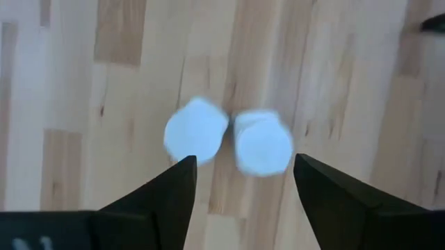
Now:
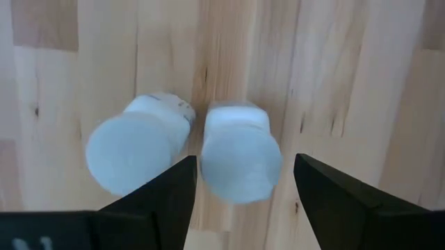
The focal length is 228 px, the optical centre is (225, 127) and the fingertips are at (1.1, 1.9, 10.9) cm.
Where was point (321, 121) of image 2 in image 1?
[322, 127]
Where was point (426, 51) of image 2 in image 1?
[402, 76]
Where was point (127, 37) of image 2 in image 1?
[177, 61]
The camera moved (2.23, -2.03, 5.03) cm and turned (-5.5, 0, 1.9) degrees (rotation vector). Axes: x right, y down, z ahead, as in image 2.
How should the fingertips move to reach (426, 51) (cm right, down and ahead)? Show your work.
In image 1: (402, 76)
Lens distortion: small
Corrected for the turn = (402, 76) rotated by (5.5, 0, -1.9) degrees = (405, 46)
Disparity in x = 405 - 426 = -21 px
Pixels from centre = 405 - 225 = 180 px
Depth = (focal length * move right - pixels from centre * move ahead) / disparity = (228 * 2.23 - 180 * 5.03) / (-21) = (508.44 - 905.4) / (-21) = -396.96 / (-21) = 18.9 cm
Right of the camera ≈ 16.9 cm
Down from the camera ≈ -6.4 cm
Offset = (right, down, depth) - fingertips = (16.9, -6.4, 18.9) - (1.1, 1.9, 10.9) = (15.8, -8.3, 8.0) cm
Would closing now pinch that exact spot? no
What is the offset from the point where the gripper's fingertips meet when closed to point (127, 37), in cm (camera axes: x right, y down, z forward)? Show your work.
In image 1: (177, 61)
Lens distortion: small
Corrected for the turn = (177, 61) rotated by (5.5, 0, -1.9) degrees = (173, 38)
Disparity in x = 173 - 127 = 46 px
Pixels from centre = 173 - 225 = -52 px
Depth = (focal length * move right - pixels from centre * move ahead) / disparity = (228 * 2.23 - (-52) * 5.03) / 46 = (508.44 - (-261.56)) / 46 = 770 / 46 = 16.7 cm
Right of the camera = (x - centre x) * depth / focal length = (127 - 225) * 16.7 / 228 = -7.2 cm
Down from the camera = (y - centre y) * depth / focal length = (37 - 127) * 16.7 / 228 = -6.6 cm
Offset = (right, down, depth) - fingertips = (-7.2, -6.6, 16.7) - (1.1, 1.9, 10.9) = (-8.3, -8.5, 5.8) cm
Would closing now pinch that exact spot? no
